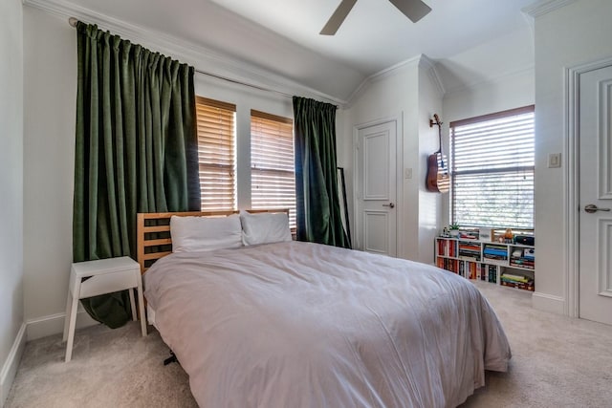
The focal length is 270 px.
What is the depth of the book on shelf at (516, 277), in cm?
296.2
